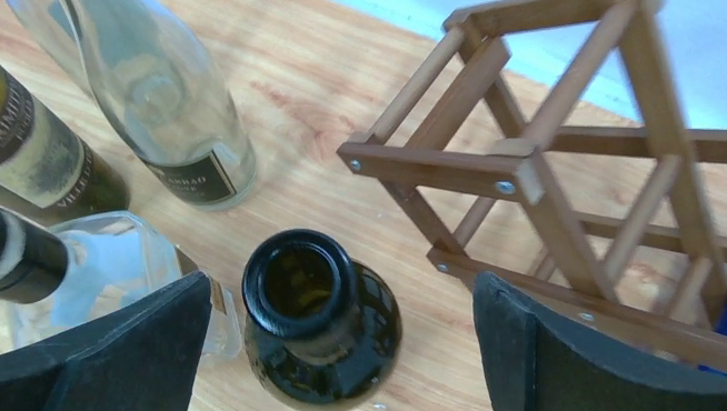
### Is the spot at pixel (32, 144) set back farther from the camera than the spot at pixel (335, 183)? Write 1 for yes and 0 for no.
0

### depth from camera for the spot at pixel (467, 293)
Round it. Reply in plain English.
41 cm from the camera.

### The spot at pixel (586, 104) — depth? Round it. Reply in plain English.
I'd estimate 48 cm.

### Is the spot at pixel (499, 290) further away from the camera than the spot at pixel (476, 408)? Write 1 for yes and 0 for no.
0

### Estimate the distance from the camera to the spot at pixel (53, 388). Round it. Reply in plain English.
The spot at pixel (53, 388) sits about 7 cm away.

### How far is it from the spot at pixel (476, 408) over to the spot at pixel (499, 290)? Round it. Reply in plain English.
Best guess: 30 cm.

